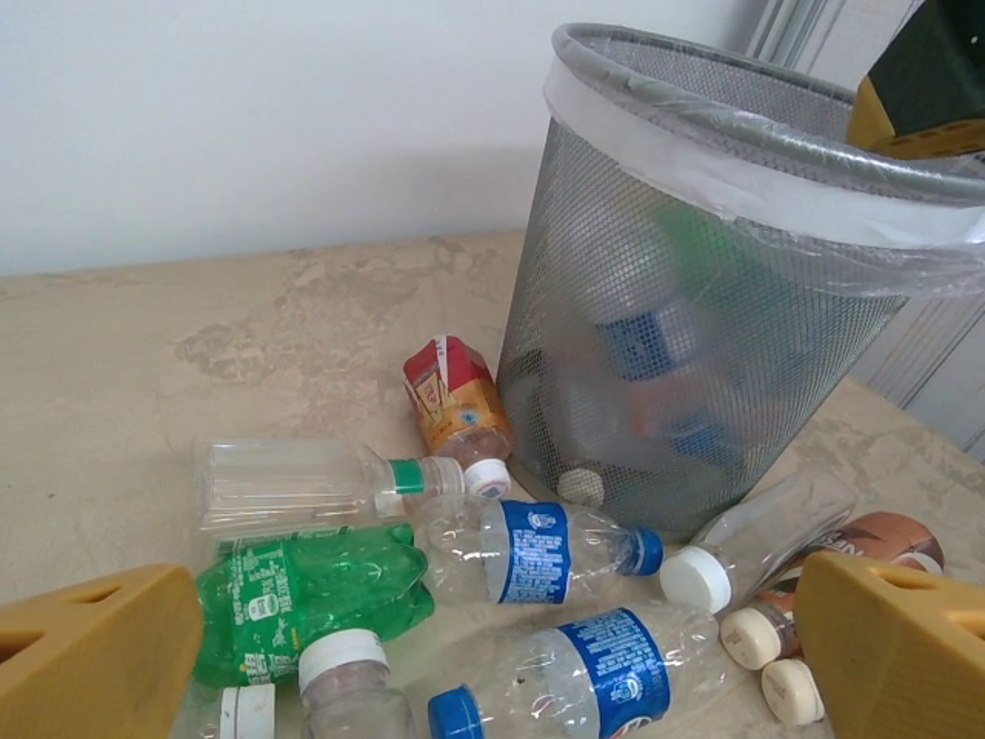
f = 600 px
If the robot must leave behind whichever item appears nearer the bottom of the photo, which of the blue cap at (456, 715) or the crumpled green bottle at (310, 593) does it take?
the crumpled green bottle

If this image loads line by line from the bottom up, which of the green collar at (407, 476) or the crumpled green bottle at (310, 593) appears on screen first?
the crumpled green bottle

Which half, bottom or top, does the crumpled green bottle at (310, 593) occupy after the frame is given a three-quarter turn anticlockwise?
top

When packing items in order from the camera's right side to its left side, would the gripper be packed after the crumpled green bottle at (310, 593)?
no

